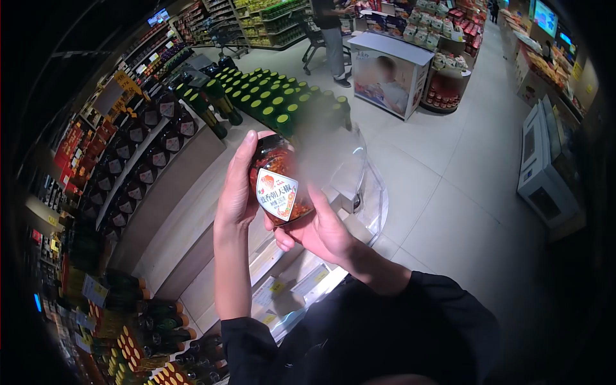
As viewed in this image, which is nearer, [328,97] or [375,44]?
[328,97]

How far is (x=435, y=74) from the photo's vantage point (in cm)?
165.4

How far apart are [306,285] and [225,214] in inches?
22.10

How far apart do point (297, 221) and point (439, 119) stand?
8.902ft

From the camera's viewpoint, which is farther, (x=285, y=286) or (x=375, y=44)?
(x=375, y=44)

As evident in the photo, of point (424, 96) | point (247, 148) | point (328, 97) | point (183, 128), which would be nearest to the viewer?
point (247, 148)

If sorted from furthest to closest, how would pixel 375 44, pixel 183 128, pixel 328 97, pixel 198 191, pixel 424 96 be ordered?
1. pixel 424 96
2. pixel 375 44
3. pixel 328 97
4. pixel 198 191
5. pixel 183 128

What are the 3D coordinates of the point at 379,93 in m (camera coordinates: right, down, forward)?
(0.746, -1.080, 2.015)

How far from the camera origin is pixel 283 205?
0.722ft

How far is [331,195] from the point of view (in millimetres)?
696

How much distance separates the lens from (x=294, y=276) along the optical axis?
741 mm

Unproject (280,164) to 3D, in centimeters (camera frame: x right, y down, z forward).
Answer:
(-3.9, -2.5, 21.9)

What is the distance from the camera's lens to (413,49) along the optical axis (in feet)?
4.823

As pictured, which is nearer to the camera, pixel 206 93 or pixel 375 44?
pixel 206 93

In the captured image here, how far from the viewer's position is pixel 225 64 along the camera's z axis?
3.403ft

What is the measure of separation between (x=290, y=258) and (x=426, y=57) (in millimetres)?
2062

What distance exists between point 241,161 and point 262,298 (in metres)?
0.676

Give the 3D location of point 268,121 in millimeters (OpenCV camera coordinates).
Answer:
(-167, -233, 664)

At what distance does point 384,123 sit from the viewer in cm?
223.5

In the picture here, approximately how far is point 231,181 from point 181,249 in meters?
0.552

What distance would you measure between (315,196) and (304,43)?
4.401 meters

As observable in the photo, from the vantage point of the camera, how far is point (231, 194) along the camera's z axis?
0.217 m

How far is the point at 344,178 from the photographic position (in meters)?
0.738
